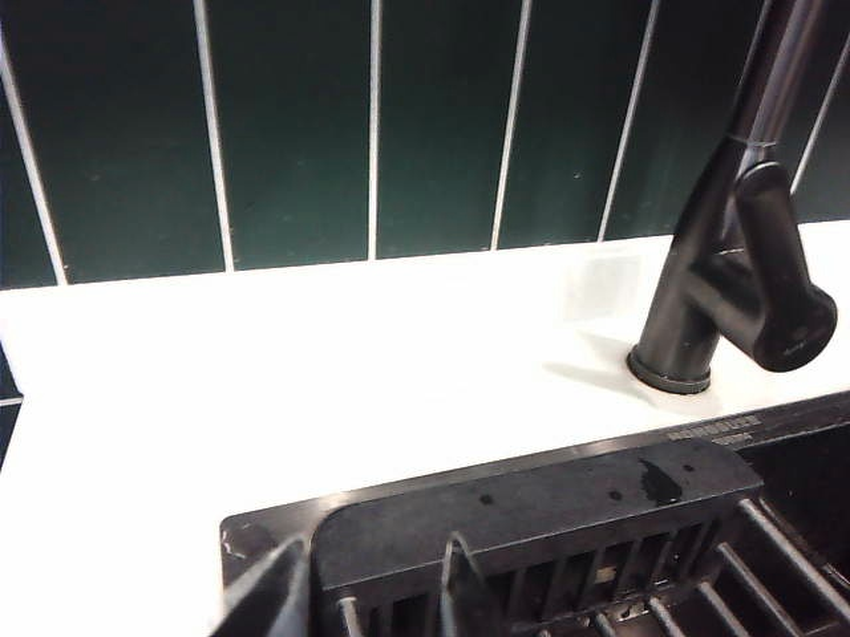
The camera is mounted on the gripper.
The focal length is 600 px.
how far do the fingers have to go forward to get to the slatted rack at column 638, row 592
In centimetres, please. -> I'd say 13.7cm.
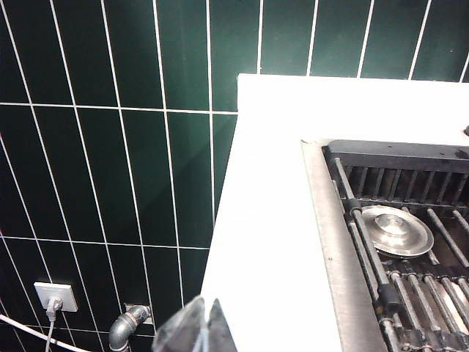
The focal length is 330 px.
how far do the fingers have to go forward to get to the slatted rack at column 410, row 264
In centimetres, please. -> I'd say 19.1cm.
